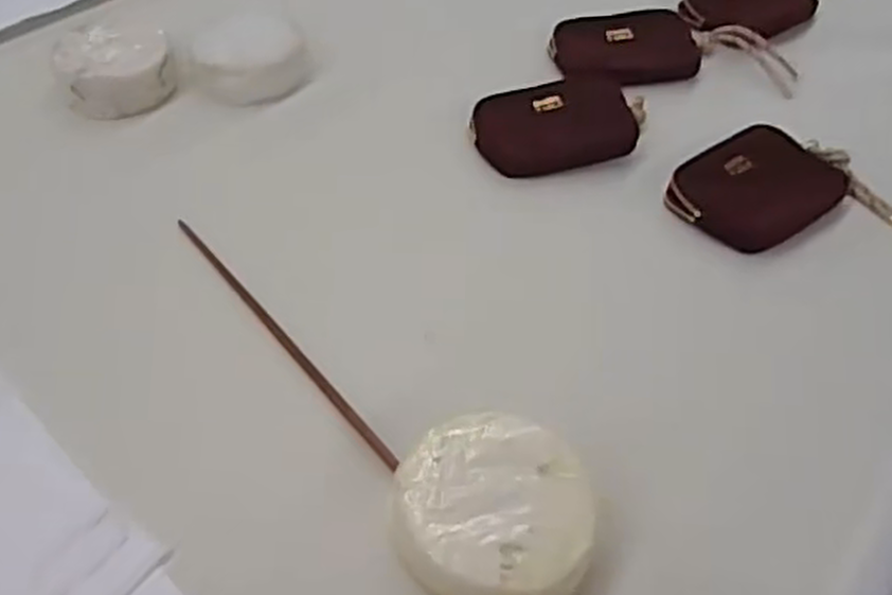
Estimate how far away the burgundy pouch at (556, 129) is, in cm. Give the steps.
Endpoints: (474, 146), (641, 110)
Real size ≈ 13.1 cm
Size in pixels = √((641 − 474)² + (146 − 110)²) = 171 px
Focal length ≈ 840 px
Distance from the camera = focal length × real size / size in pixels = 840 × 13.1 / 171 = 64.4 cm
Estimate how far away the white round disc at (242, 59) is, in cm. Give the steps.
Endpoints: (189, 59), (310, 59)
Real size ≈ 10.2 cm
Size in pixels = 310 − 189 = 121 px
Distance from the camera = focal length × real size / size in pixels = 840 × 10.2 / 121 = 70.8 cm
